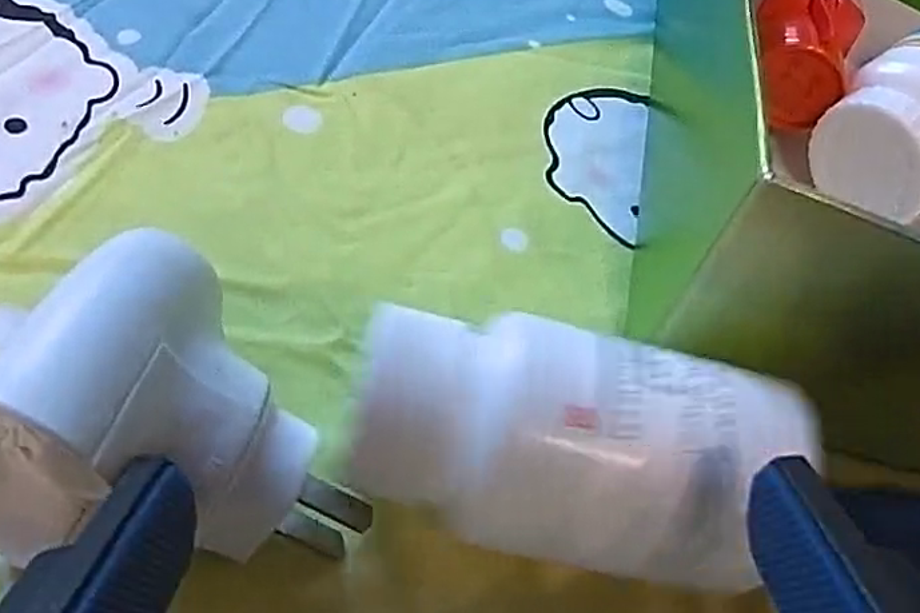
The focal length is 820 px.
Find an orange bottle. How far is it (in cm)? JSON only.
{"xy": [801, 39], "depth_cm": 24.0}
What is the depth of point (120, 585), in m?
0.086
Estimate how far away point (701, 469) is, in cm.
13.5
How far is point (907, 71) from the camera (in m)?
0.234
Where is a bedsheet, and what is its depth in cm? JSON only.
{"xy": [214, 19], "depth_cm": 24.0}
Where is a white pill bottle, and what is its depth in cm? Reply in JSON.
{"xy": [574, 453], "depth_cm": 13.9}
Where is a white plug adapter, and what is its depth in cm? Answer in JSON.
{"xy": [134, 399], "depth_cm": 11.3}
